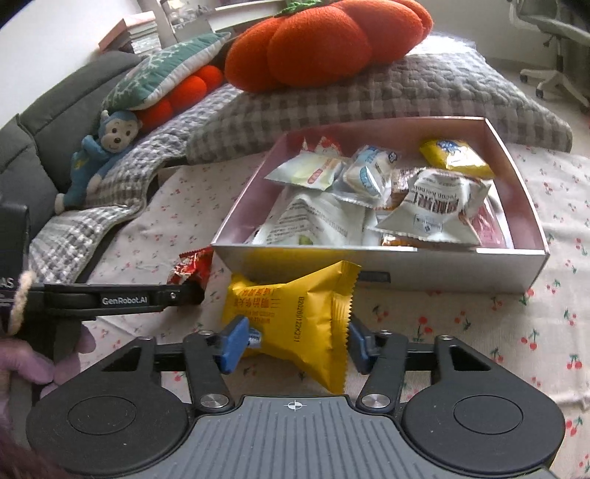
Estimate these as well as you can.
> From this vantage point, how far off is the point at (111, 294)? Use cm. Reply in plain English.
The estimated depth of the point at (111, 294) from the camera is 14.8 cm.
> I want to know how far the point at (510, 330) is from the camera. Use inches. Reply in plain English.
The depth of the point at (510, 330) is 5.5 in.
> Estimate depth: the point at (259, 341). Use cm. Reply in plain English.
Seen from the camera, the point at (259, 341) lies at a depth of 13.4 cm.
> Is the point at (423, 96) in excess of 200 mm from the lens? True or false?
true
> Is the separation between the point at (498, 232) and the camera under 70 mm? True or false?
false
